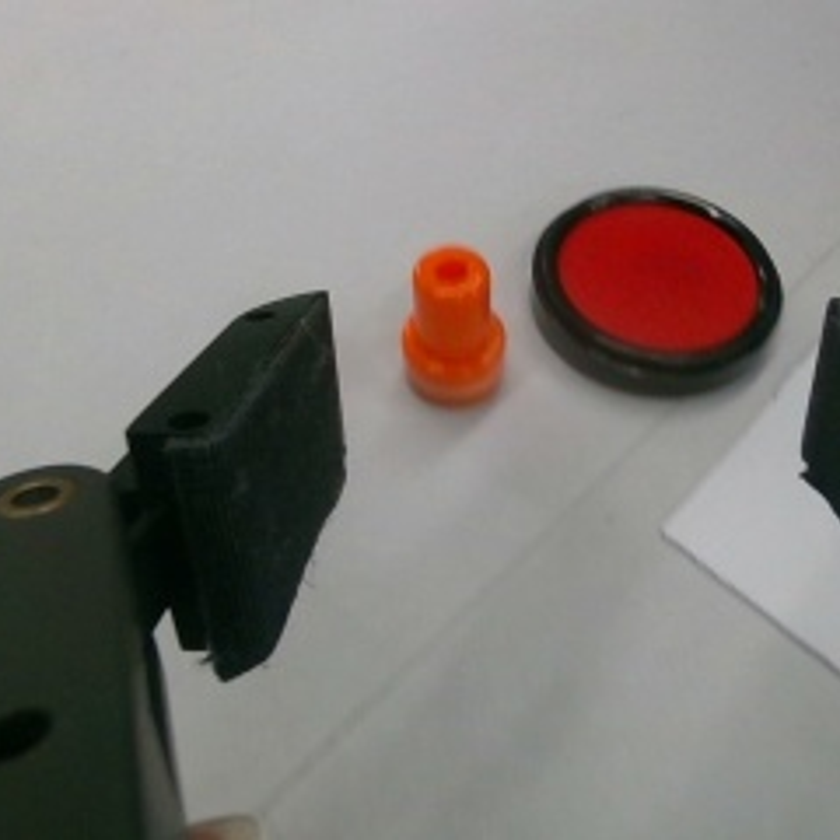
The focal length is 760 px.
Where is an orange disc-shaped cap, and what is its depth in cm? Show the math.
Position in the image: (456, 330)
Edge pixels: (445, 399), (467, 250)
Span in pixels = sqrt((467 - 445)**2 + (399 - 250)**2) = 151 px
Actual span ~ 3.6 cm
Distance = focal length * actual span / span in pixels = 760 * 3.6 / 151 = 18.1 cm
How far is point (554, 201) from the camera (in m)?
0.236
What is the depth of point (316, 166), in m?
0.236
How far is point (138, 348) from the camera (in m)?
0.192
